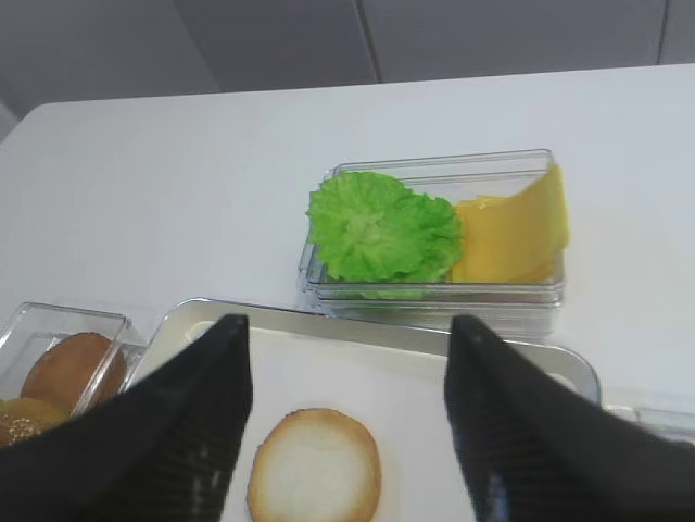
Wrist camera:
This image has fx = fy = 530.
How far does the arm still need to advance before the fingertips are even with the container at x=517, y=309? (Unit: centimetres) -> 24.1
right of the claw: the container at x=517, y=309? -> yes
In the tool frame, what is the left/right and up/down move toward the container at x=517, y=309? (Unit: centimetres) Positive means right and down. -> (12.5, 12.1)
